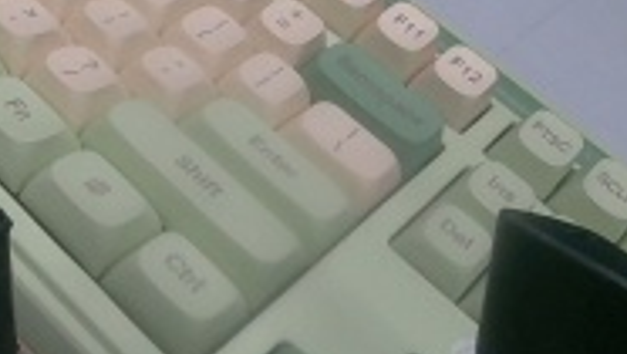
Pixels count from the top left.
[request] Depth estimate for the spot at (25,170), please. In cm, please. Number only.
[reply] 13
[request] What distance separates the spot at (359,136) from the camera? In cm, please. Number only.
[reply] 17
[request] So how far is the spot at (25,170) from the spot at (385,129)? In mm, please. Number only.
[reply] 83
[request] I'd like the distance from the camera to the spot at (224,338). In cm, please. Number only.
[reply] 13
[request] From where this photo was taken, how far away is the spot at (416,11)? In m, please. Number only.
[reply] 0.21
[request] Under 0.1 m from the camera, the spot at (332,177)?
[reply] nope
